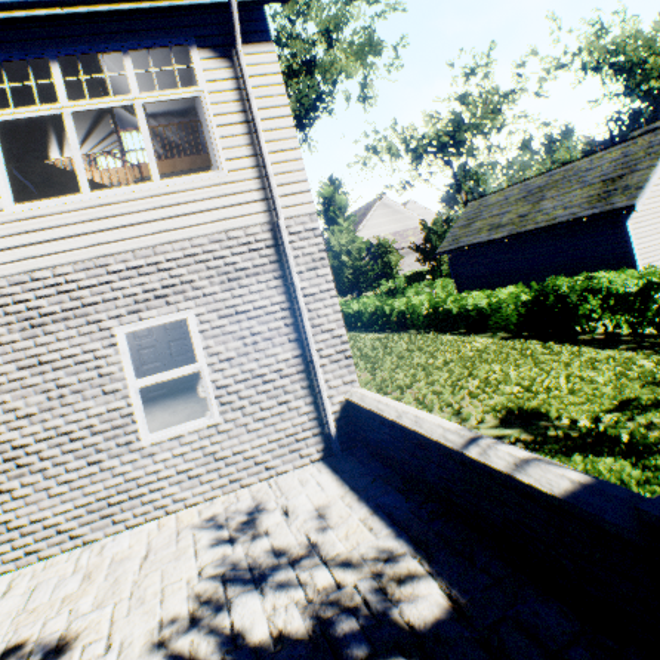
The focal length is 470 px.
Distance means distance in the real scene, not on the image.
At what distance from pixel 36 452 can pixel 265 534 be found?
308 centimetres

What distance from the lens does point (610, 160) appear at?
17.2m

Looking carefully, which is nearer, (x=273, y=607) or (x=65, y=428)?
(x=273, y=607)

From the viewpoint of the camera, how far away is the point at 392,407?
5.85m

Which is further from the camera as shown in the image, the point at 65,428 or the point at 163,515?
the point at 163,515

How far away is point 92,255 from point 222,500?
12.1ft

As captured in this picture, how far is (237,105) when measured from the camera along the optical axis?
6522mm

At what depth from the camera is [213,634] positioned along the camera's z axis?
4004mm

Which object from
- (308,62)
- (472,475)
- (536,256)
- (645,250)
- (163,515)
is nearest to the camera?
(472,475)

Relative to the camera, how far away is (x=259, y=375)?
22.2 ft

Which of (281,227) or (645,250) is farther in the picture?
(645,250)

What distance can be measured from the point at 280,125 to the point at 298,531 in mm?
5388

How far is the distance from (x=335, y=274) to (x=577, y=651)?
109 feet

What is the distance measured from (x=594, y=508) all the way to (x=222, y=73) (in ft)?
21.8

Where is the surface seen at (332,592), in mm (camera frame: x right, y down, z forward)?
(-1, 2134, 4178)

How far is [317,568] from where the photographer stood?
14.9 feet

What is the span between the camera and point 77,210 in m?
5.91

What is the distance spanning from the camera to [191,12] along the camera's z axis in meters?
6.27

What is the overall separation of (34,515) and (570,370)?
379 inches

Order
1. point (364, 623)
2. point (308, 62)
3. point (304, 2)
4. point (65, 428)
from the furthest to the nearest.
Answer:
1. point (308, 62)
2. point (304, 2)
3. point (65, 428)
4. point (364, 623)

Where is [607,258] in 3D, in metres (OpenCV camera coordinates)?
(9.33, -2.51, 16.45)

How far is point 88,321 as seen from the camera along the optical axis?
601 centimetres

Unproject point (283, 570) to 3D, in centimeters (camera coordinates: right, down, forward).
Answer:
(-45, 219, 464)
